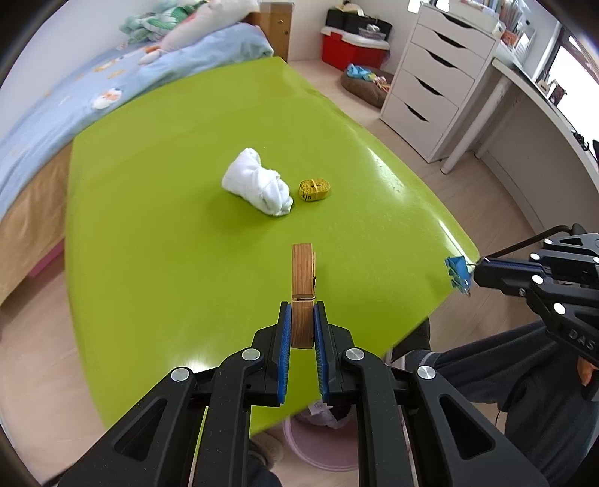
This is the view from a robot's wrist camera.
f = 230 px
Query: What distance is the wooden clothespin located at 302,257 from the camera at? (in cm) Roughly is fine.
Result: 13
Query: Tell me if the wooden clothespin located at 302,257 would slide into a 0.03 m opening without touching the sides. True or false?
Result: True
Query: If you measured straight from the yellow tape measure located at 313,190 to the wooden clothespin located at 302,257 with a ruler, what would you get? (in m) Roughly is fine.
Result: 0.10
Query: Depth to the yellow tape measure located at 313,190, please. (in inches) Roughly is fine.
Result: 8
